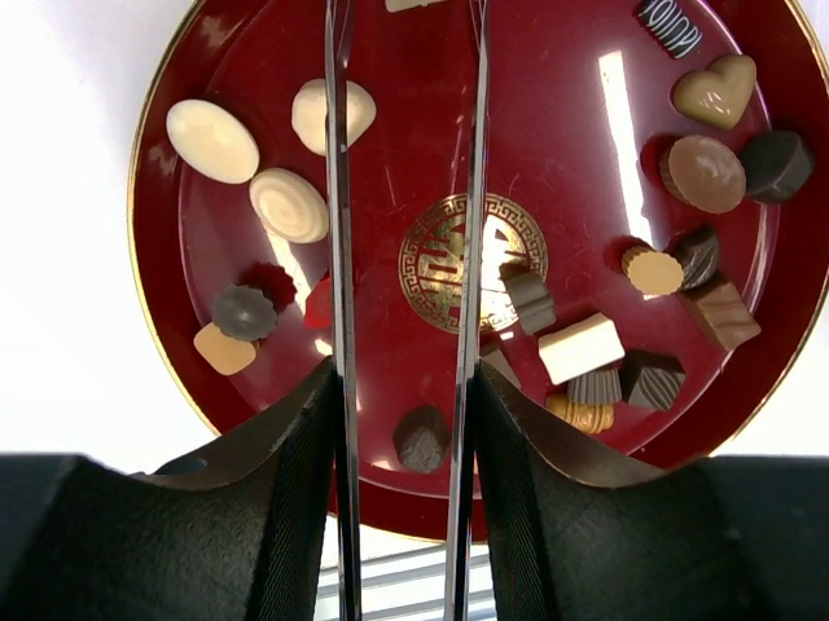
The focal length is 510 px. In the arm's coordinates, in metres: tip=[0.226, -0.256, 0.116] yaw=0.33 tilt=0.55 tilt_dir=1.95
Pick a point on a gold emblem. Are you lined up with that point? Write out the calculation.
Gold emblem: pixel (430, 264)
Going straight down, the gripper lands at: (412, 283)
Gap right in the picture ≈ 0.010 m
Gap up in the picture ≈ 0.009 m
Picture right, in the arm's axes = (cos(yaw), sin(yaw)) = (cos(0.33), sin(0.33)) = (0.946, 0.324)
Picture up, in the arm's axes = (-sin(yaw), cos(yaw)) = (-0.324, 0.946)
Move = gap right × picture right + gap up × picture up = 0.010 × (0.946, 0.324) + 0.009 × (-0.324, 0.946) = (0.007, 0.012) m
Goal = tip + move = (0.226, -0.256) + (0.007, 0.012) = (0.233, -0.244) m
Length of the move = √(0.007² + 0.012²) = 0.014 m
Lined up (within 0.02 m)? 0.014 < 0.02, so yes
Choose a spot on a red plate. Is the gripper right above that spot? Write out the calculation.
Red plate: pixel (583, 117)
Going straight down, the gripper lands at: (412, 283)
Gap right in the picture ≈ 0.073 m
Gap up in the picture ≈ 0.075 m
Picture right, in the arm's axes = (cos(yaw), sin(yaw)) = (cos(0.33), sin(0.33)) = (0.946, 0.324)
Picture up, in the arm's axes = (-sin(yaw), cos(yaw)) = (-0.324, 0.946)
Move = gap right × picture right + gap up × picture up = 0.073 × (0.946, 0.324) + 0.075 × (-0.324, 0.946) = (0.045, 0.095) m
Goal = tip + move = (0.226, -0.256) + (0.045, 0.095) = (0.271, -0.161) m
Length of the move = √(0.045² + 0.095²) = 0.105 m
Lined up (within 0.02 m)? 0.105 ≥ 0.02, so no
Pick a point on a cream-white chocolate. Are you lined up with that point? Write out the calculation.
Cream-white chocolate: pixel (209, 136)
Going straight down, the gripper lands at: (412, 283)
Gap right in the picture ≈ -0.083 m
Gap up in the picture ≈ 0.066 m
Picture right, in the arm's axes = (cos(yaw), sin(yaw)) = (cos(0.33), sin(0.33)) = (0.946, 0.324)
Picture up, in the arm's axes = (-sin(yaw), cos(yaw)) = (-0.324, 0.946)
Move = gap right × picture right + gap up × picture up = -0.083 × (0.946, 0.324) + 0.066 × (-0.324, 0.946) = (-0.100, 0.036) m
Goal = tip + move = (0.226, -0.256) + (-0.100, 0.036) = (0.126, -0.220) m
Length of the move = √((-0.100)² + 0.036²) = 0.106 m
Lined up (within 0.02 m)? 0.106 ≥ 0.02, so no
